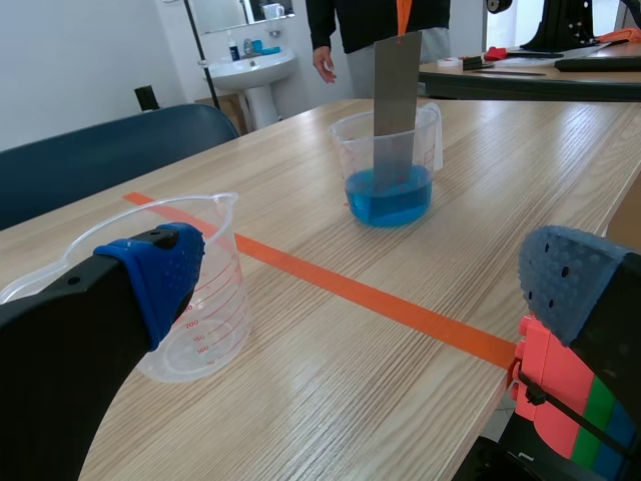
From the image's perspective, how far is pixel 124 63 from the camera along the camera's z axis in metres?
2.029

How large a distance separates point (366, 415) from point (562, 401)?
87 mm

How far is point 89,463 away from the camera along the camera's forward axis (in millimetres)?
196

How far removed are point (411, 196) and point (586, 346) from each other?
0.883 ft

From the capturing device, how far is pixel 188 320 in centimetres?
21.1

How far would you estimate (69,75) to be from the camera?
6.242 ft

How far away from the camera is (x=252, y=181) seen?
52.2cm

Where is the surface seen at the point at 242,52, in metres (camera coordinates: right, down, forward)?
(-0.475, -1.143, 2.292)

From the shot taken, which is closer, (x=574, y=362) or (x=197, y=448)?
(x=574, y=362)

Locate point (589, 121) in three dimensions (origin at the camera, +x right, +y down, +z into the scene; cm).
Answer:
(35.7, -17.0, 52.4)

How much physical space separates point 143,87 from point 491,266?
6.820ft

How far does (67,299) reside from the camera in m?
0.067

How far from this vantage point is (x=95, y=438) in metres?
0.209

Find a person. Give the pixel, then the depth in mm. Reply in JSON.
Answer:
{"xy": [372, 19], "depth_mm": 1226}

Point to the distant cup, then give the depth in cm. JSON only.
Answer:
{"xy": [390, 165], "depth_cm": 32.6}

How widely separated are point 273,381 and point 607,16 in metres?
2.397

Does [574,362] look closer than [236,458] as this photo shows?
Yes

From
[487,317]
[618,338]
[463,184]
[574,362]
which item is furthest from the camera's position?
[463,184]

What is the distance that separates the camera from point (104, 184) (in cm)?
64.4
